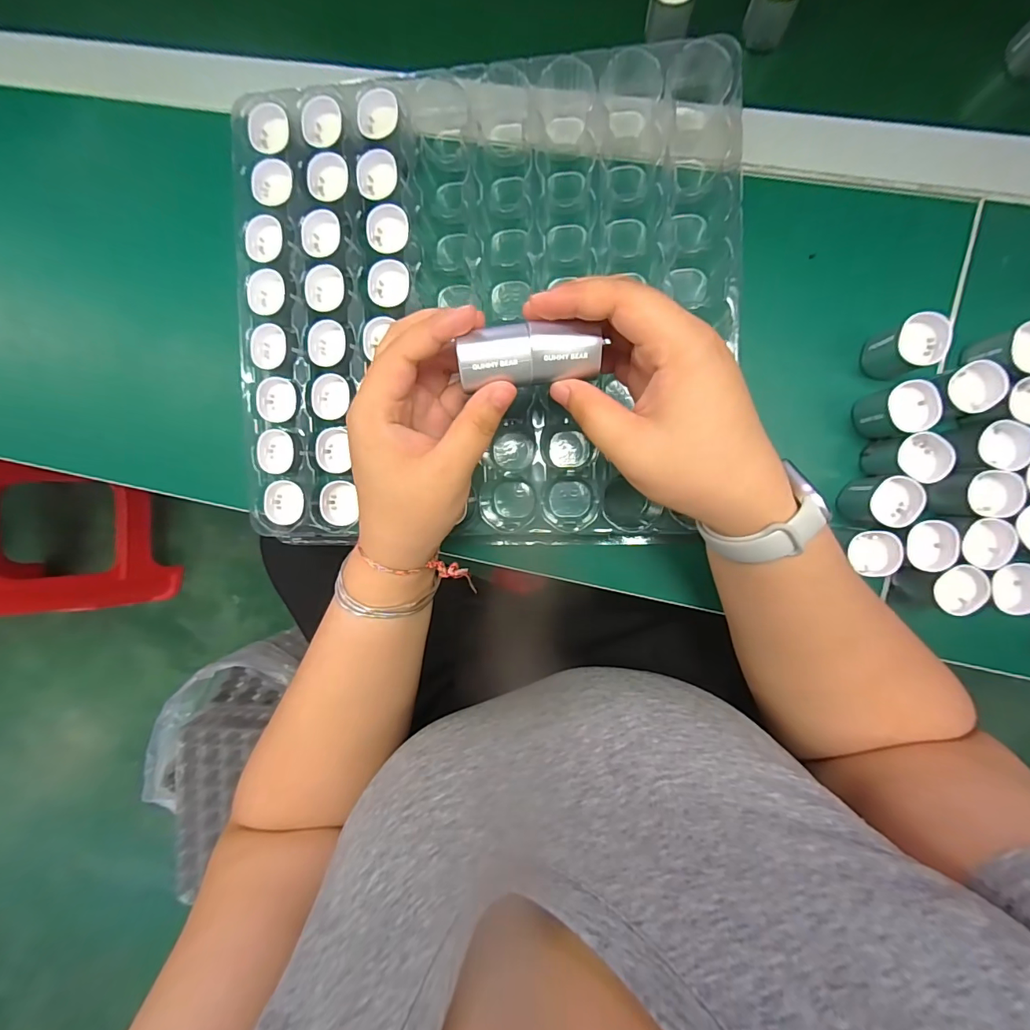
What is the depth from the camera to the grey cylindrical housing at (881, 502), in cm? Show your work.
Edge pixels: (835, 503), (927, 503)
Actual size across the line of sight ~ 5.8 cm
Apparent size = 927 - 835 = 92 px
Focal length ~ 450 px
Distance from the camera = focal length * actual size / apparent size = 450 * 5.8 / 92 = 28.4 cm
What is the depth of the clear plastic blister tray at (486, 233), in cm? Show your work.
Edge pixels: (239, 286), (740, 286)
Actual size across the line of sight ~ 34.6 cm
Apparent size = 740 - 239 = 501 px
Distance from the camera = focal length * actual size / apparent size = 450 * 34.6 / 501 = 31.1 cm
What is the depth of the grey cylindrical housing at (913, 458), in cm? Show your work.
Edge pixels: (862, 451), (955, 464)
Actual size across the line of sight ~ 5.9 cm
Apparent size = sqrt((955 - 862)**2 + (464 - 451)**2) = 94 px
Distance from the camera = focal length * actual size / apparent size = 450 * 5.9 / 94 = 28.2 cm
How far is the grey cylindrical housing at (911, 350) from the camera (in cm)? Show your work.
Edge pixels: (859, 361), (952, 331)
Actual size across the line of sight ~ 6.2 cm
Apparent size = sqrt((952 - 859)**2 + (361 - 331)**2) = 98 px
Distance from the camera = focal length * actual size / apparent size = 450 * 6.2 / 98 = 28.5 cm
